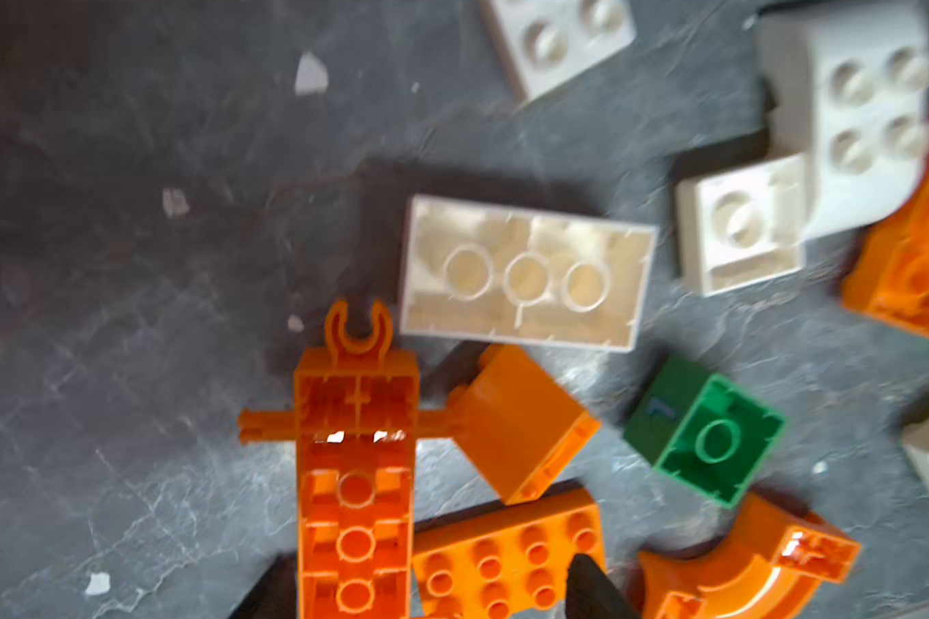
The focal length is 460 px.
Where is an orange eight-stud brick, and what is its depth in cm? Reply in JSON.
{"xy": [505, 572], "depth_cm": 15.4}
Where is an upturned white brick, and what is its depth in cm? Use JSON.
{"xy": [525, 273], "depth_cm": 11.9}
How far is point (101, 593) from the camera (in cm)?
14.6
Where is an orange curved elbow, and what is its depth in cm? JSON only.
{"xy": [739, 594], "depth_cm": 16.3}
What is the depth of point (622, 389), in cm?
15.4
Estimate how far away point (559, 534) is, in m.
0.152
